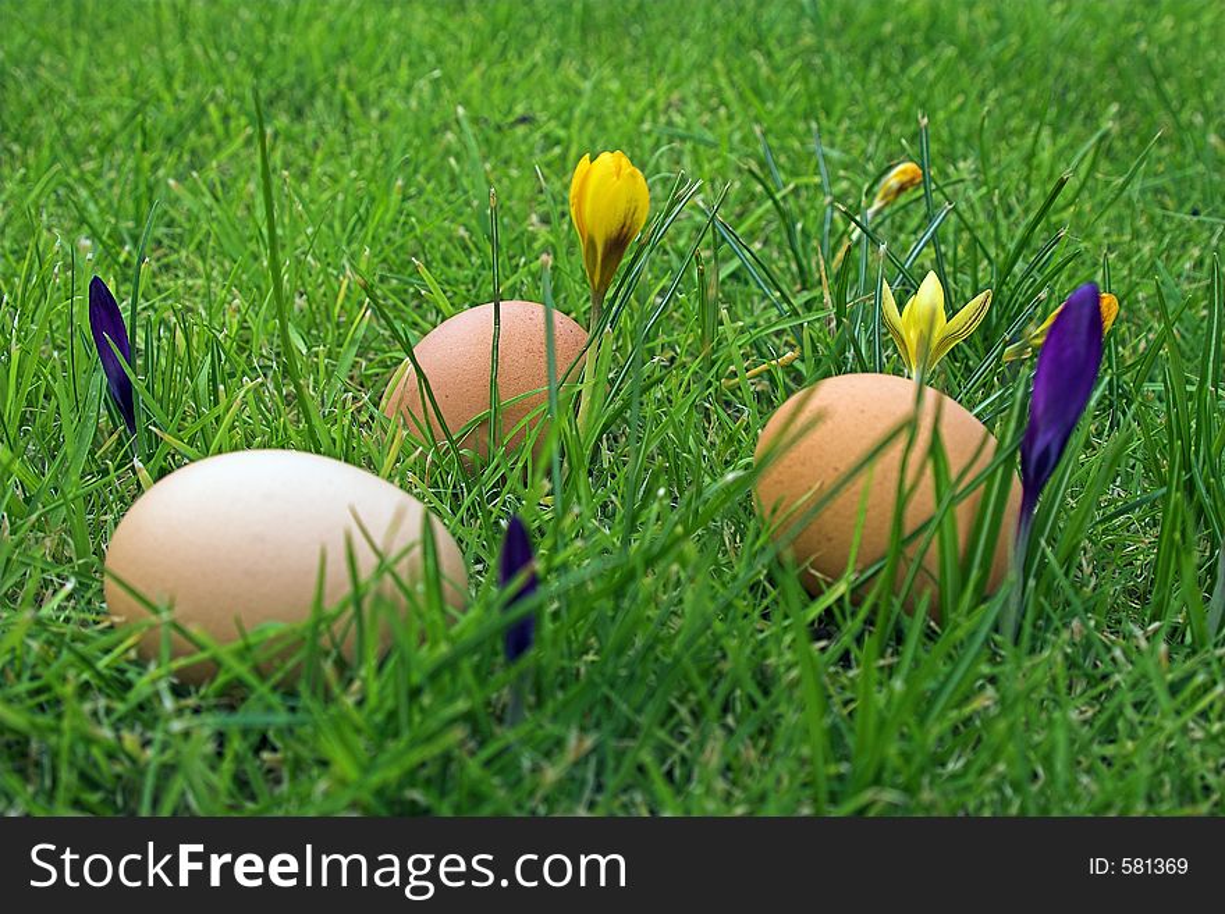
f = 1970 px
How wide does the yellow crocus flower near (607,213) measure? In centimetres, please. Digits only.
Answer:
1.4
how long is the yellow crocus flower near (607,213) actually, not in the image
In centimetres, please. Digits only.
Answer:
2.8
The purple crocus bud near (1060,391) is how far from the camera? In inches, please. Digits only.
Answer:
12.9
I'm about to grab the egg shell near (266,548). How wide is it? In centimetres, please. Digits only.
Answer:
3.6
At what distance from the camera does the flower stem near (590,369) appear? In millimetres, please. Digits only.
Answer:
390
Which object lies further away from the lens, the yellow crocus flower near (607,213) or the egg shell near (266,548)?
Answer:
yellow crocus flower
